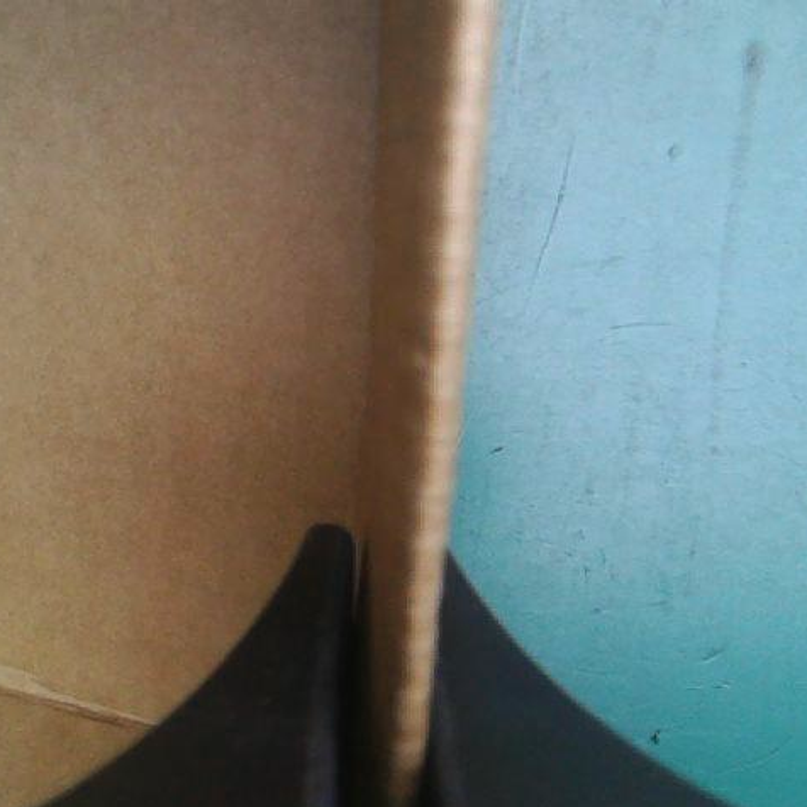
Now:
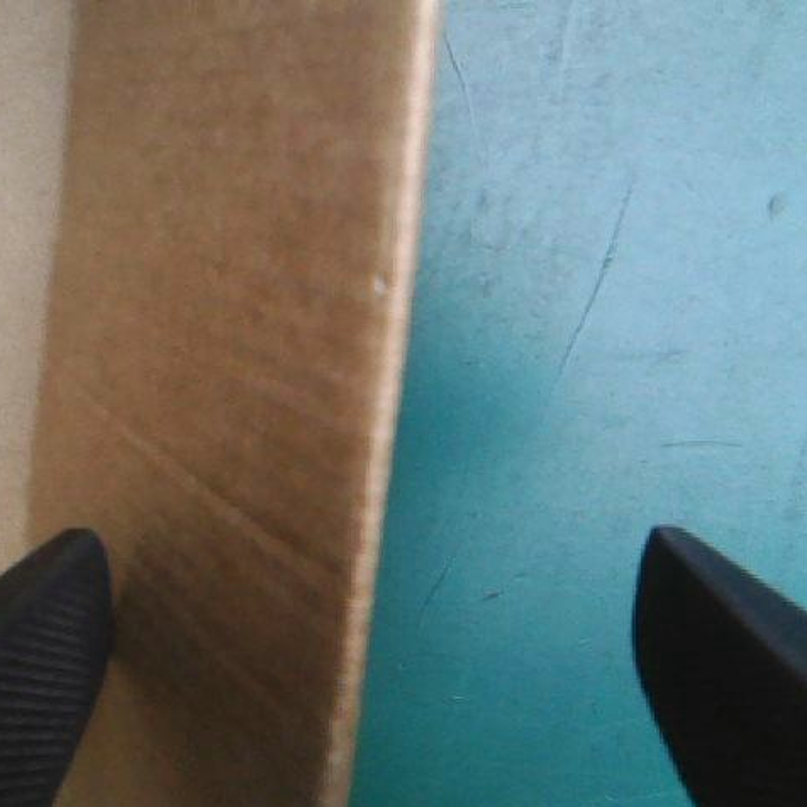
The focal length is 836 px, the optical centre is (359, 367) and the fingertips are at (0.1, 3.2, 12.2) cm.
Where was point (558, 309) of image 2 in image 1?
[529, 232]
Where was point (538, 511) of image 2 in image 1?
[526, 381]
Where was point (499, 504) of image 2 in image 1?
[498, 378]
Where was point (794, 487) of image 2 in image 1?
[714, 353]
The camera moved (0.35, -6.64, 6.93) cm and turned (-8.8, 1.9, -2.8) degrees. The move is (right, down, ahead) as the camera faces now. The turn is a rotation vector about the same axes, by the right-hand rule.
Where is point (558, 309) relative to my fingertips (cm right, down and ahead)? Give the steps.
In image 1: (529, 232)
Lens distortion: small
Corrected for the turn = (529, 232) rotated by (8.8, -1.9, 2.8) degrees = (516, 105)
Parallax in y = 105 - 309 = -204 px
Pixels from centre = 105 - 367 = -262 px
Depth = (focal length * move down - pixels from centre * move ahead) / parallax = (836 * (-6.64) - (-262) * 6.93) / (-204) = (-5551.04 - (-1815.66)) / (-204) = -3735.38 / (-204) = 18.3 cm
Right of the camera = (x - centre x) * depth / focal length = (558 - 359) * 18.3 / 836 = 4.4 cm
Down from the camera = (y - centre y) * depth / focal length = (309 - 367) * 18.3 / 836 = -1.3 cm
Offset = (right, down, depth) - fingertips = (4.4, -1.3, 18.3) - (0.1, 3.2, 12.2) = (4.3, -4.5, 6.1) cm
Between the fingers? no
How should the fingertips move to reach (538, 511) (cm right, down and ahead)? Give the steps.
In image 1: (526, 381)
Lens distortion: small
Corrected for the turn = (526, 381) rotated by (8.8, -1.9, 2.8) degrees = (501, 260)
Parallax in y = 260 - 511 = -251 px
Pixels from centre = 260 - 367 = -107 px
Depth = (focal length * move down - pixels from centre * move ahead) / parallax = (836 * (-6.64) - (-107) * 6.93) / (-251) = (-5551.04 - (-741.51)) / (-251) = -4809.53 / (-251) = 19.2 cm
Right of the camera = (x - centre x) * depth / focal length = (538 - 359) * 19.2 / 836 = 4.1 cm
Down from the camera = (y - centre y) * depth / focal length = (511 - 367) * 19.2 / 836 = 3.3 cm
Offset = (right, down, depth) - fingertips = (4.1, 3.3, 19.2) - (0.1, 3.2, 12.2) = (4.0, 0.1, 7.0) cm
Between the fingers? no
